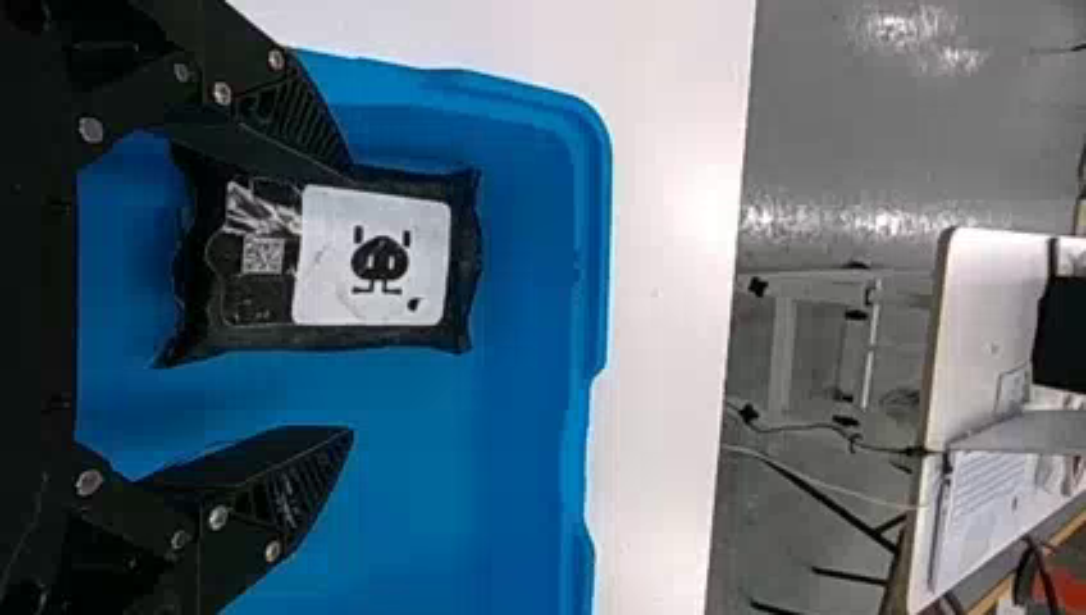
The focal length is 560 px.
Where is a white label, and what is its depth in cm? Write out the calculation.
Location: (375, 237)
Opposite edges: (300, 254), (448, 268)
Apparent span = √((448 − 300)² + (268 − 254)²) = 149 px
True span ≈ 6.3 cm
Distance from the camera = focal length × true span / apparent span = 560 × 6.3 / 149 = 23.7 cm
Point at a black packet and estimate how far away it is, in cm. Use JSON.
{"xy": [239, 252], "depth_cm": 19.5}
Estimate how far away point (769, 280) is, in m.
1.130
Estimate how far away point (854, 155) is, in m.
1.923
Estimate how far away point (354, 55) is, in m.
0.250
